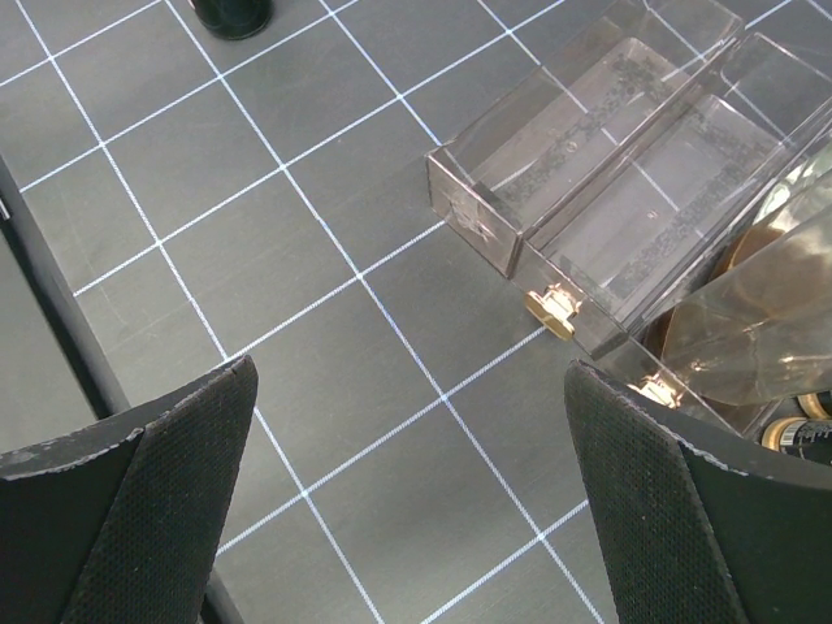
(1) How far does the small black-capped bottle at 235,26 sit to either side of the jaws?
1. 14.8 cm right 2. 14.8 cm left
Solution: 2. 14.8 cm left
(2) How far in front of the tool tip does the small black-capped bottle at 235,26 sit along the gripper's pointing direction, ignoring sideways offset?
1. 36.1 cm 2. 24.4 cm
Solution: 1. 36.1 cm
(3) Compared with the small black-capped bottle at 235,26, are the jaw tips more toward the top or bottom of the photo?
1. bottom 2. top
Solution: 1. bottom
